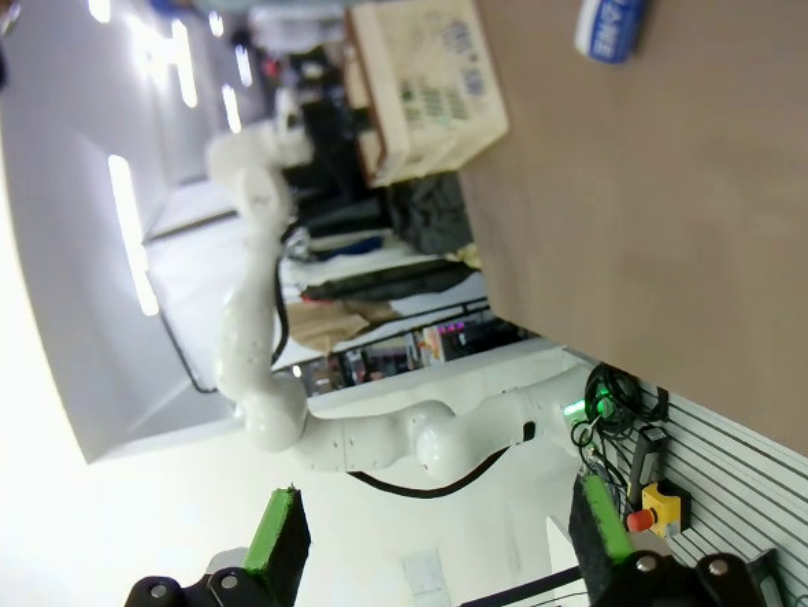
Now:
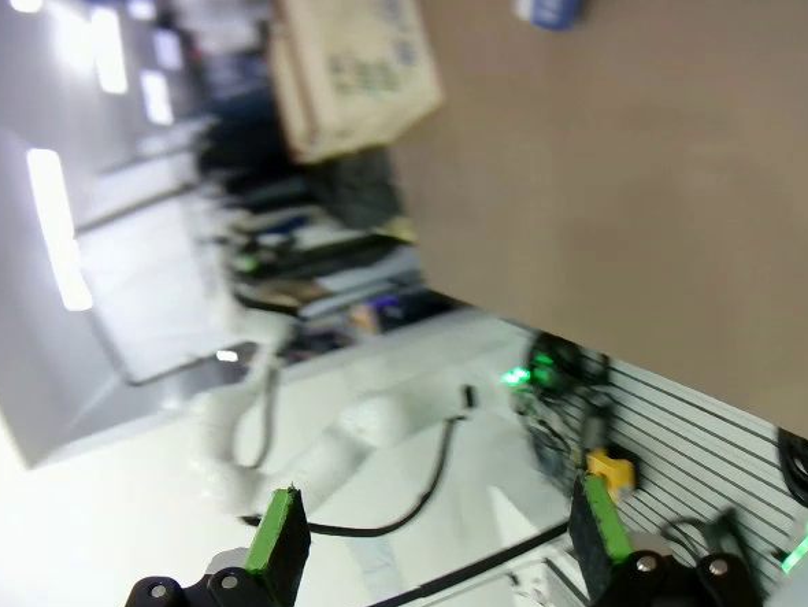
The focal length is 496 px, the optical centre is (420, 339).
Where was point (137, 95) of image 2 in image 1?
[213, 109]
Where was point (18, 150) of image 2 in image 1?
[93, 154]
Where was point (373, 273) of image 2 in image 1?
[444, 298]
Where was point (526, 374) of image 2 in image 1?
[587, 407]
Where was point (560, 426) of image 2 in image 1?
[617, 460]
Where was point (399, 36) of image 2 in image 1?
[468, 65]
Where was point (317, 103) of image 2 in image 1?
[387, 129]
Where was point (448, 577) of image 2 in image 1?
[488, 600]
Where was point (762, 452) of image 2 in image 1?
[806, 494]
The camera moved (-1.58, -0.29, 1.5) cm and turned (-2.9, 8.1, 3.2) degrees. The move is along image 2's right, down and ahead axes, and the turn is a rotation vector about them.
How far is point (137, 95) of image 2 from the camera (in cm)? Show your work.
In image 1: (213, 109)
Lens distortion: too large to triangulate
Estimated depth: about 190.1 cm
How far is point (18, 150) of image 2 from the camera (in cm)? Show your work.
In image 1: (93, 154)
Lens distortion: too large to triangulate
Estimated depth: about 172.8 cm
